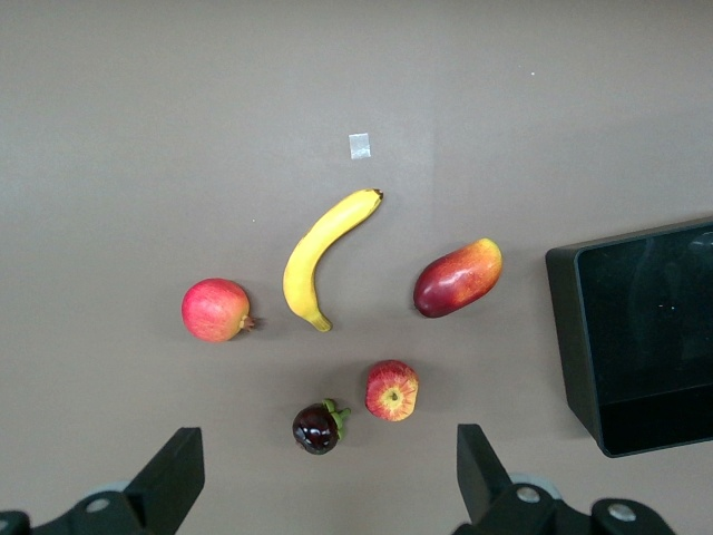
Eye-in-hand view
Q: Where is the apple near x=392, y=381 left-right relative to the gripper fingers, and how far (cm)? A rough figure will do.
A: Estimate: 5 centimeters to the right.
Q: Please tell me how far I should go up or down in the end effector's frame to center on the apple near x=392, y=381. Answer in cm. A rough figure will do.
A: The up/down move of the end effector in its own frame that lines it up with the apple near x=392, y=381 is 10 centimeters down.
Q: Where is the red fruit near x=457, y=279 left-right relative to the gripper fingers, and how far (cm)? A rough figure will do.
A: Estimate: 12 centimeters to the right.
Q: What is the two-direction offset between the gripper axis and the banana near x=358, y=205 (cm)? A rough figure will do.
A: It's 1 centimeter to the right and 11 centimeters up.
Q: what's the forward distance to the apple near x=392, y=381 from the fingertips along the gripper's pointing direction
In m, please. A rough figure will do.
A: Estimated 0.34 meters.
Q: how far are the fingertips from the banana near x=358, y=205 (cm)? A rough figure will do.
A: 38 centimeters away.
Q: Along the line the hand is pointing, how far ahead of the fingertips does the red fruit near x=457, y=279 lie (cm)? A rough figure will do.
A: 33 centimeters forward.
